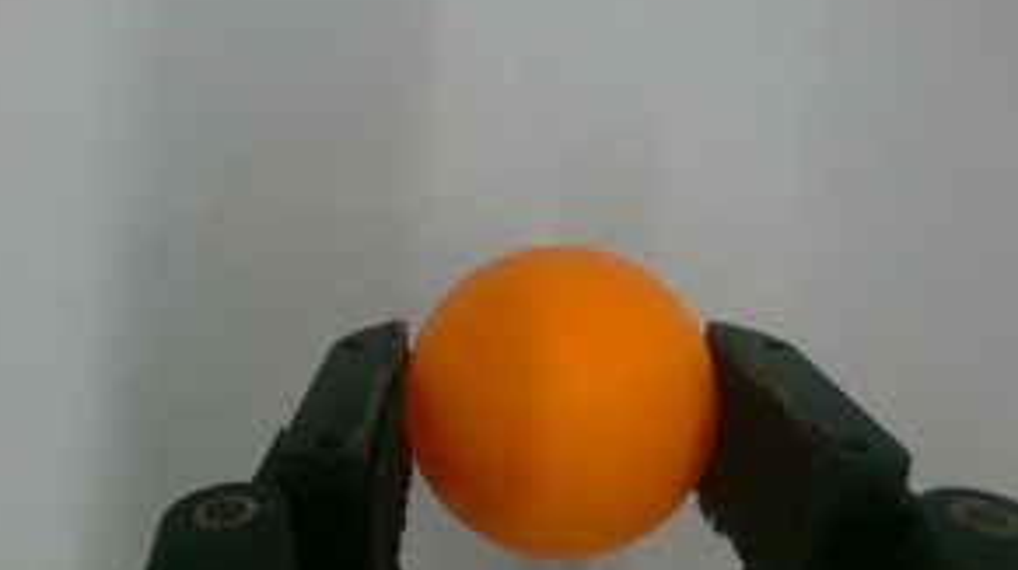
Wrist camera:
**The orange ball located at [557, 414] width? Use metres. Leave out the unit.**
0.034

